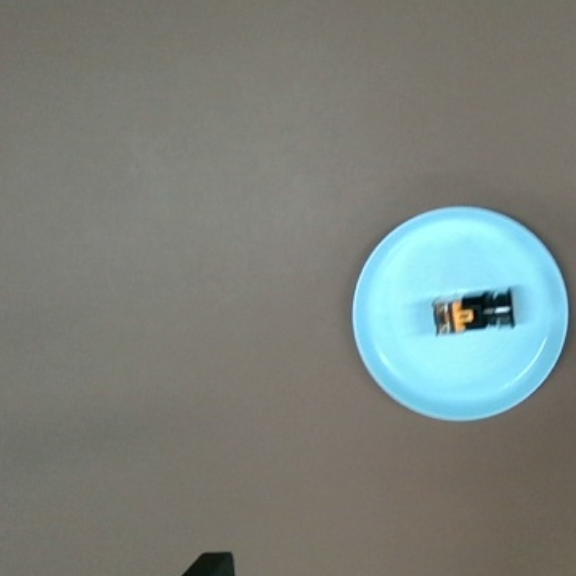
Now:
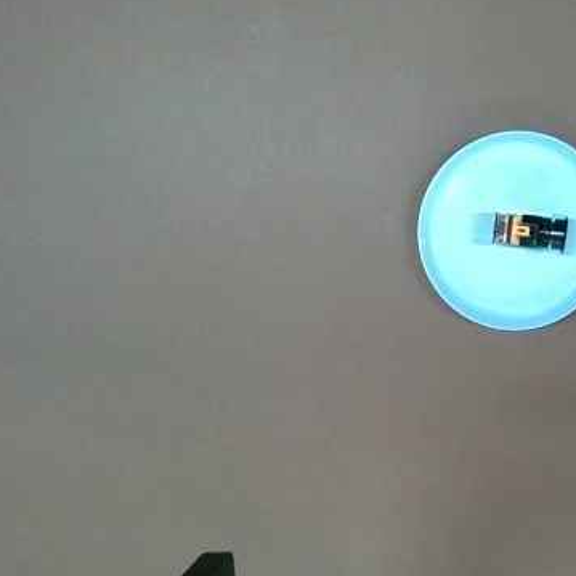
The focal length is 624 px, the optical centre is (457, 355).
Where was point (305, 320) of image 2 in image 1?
[264, 453]
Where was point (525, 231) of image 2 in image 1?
[468, 316]
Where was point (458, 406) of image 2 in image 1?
[446, 503]
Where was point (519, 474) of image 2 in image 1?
[528, 556]
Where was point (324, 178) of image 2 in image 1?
[245, 305]
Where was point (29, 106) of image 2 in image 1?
out of view
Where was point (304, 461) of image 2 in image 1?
out of view
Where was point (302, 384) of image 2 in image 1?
[278, 518]
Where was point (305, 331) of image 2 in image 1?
[267, 464]
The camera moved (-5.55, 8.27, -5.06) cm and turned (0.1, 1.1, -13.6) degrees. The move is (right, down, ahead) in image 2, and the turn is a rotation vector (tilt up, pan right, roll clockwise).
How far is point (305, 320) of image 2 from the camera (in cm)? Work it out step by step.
Match in image 1: (264, 453)
Lens distortion: small
Without the rotation = (264, 453) rotated by (-0.1, -1.1, 13.6) degrees = (233, 405)
Parallax in y = 405 - 320 = 85 px
Pixels from centre = 405 - 355 = 50 px
Depth = (focal length * move down - pixels from centre * move ahead) / parallax = (624 * 8.27 - 50 * (-5.06)) / 85 = (5160.48 - (-253)) / 85 = 5413.48 / 85 = 63.7 cm
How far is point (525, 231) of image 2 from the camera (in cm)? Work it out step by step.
Match in image 1: (468, 316)
Lens distortion: small
Without the rotation = (468, 316) rotated by (-0.1, -1.1, 13.6) degrees = (465, 319)
Parallax in y = 319 - 231 = 88 px
Pixels from centre = 319 - 355 = -36 px
Depth = (focal length * move down - pixels from centre * move ahead) / parallax = (624 * 8.27 - (-36) * (-5.06)) / 88 = (5160.48 - 182.16) / 88 = 4978.32 / 88 = 56.6 cm
